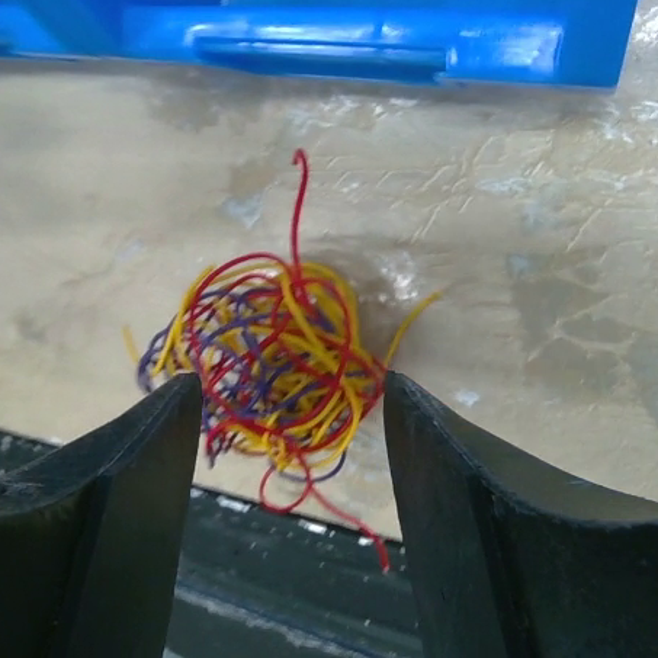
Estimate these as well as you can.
To center on the blue bin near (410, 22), the arm must translate right.
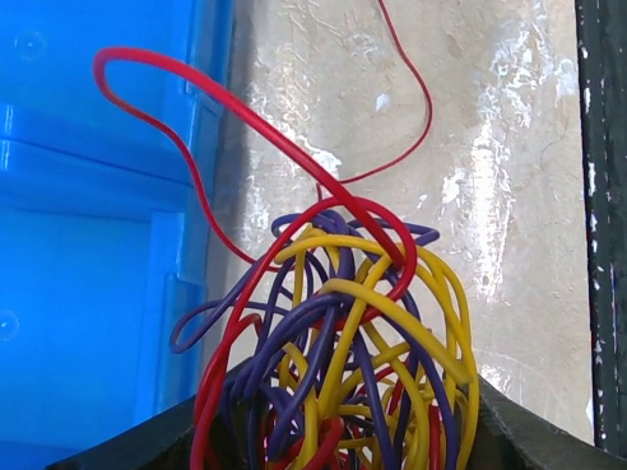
To center on the blue bin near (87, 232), the arm must translate left.
